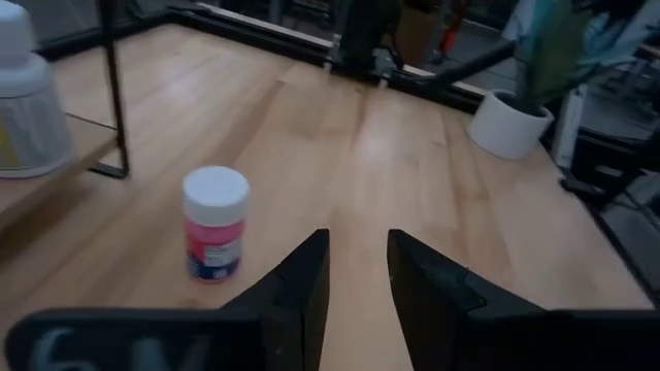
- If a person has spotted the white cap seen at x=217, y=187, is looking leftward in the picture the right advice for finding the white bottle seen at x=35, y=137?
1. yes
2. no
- 1.
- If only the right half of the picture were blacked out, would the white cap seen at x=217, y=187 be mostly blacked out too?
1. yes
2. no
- 2.
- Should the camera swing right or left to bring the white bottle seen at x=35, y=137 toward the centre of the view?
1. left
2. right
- 1.
